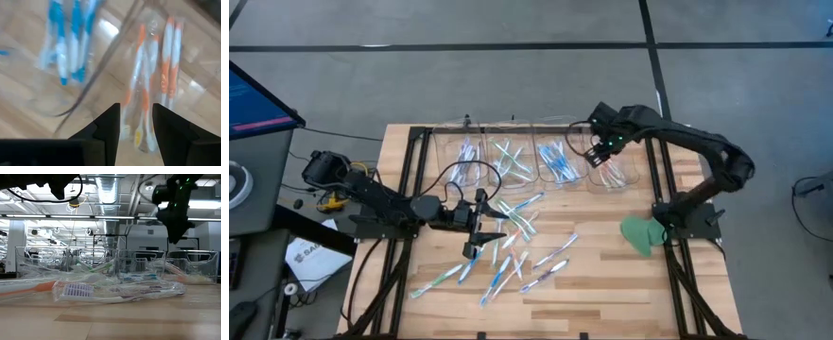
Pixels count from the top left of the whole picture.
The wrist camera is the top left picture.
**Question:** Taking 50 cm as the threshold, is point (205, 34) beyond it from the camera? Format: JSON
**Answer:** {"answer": false}

